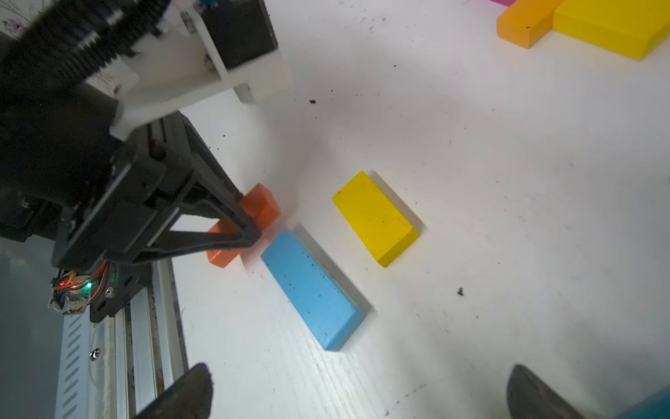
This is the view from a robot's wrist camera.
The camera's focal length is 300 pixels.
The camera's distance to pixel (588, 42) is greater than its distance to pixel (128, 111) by 4 cm.
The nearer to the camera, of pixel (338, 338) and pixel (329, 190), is pixel (338, 338).
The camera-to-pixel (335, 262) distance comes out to 21 cm.
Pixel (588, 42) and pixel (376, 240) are 19 cm apart.
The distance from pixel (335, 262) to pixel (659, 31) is 23 cm.
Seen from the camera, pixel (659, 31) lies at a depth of 16 cm.
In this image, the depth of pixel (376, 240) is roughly 18 cm.
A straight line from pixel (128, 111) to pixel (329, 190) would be 13 cm long.
